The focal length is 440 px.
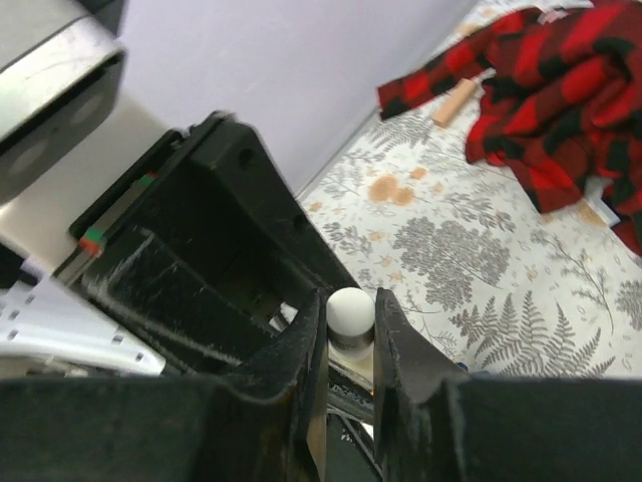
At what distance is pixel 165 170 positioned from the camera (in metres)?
0.14

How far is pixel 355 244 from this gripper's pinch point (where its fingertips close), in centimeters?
45.3

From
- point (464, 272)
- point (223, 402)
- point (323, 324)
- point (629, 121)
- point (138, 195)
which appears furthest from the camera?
point (464, 272)

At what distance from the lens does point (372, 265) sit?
1.854ft

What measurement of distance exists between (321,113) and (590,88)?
0.47 meters

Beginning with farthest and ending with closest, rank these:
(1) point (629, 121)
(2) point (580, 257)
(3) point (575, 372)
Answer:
(2) point (580, 257) > (3) point (575, 372) > (1) point (629, 121)

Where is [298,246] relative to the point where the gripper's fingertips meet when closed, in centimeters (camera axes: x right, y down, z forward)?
(-1.9, -1.8, 1.3)

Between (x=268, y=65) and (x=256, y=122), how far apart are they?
0.290ft

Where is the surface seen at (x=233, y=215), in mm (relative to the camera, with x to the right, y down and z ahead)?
(-31, -9, 160)

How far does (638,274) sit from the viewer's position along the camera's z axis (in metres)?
0.38

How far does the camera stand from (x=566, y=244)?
16.79 inches

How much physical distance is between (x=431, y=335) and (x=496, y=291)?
3.32 inches

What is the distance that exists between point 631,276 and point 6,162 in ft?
1.49

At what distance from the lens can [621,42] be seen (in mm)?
323

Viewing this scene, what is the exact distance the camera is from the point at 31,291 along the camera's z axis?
0.43 m

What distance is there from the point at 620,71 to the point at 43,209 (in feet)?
1.33

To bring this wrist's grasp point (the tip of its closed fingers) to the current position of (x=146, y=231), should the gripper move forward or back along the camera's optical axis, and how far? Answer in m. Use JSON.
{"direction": "back", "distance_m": 0.022}

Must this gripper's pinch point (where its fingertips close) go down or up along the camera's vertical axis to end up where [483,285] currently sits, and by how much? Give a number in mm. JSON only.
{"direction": "down", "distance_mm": 29}

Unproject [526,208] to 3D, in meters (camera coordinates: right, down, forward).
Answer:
(0.232, -0.037, 0.473)

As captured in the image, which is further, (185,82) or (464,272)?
(185,82)

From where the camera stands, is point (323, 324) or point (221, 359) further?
point (221, 359)

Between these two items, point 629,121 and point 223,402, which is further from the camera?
point 629,121

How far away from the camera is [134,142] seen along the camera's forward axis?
0.467 feet

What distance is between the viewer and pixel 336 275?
0.550 feet

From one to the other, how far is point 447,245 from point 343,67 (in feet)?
1.28

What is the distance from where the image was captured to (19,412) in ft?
0.11

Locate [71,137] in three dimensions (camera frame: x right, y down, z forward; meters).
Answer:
(-0.066, -0.027, 0.119)
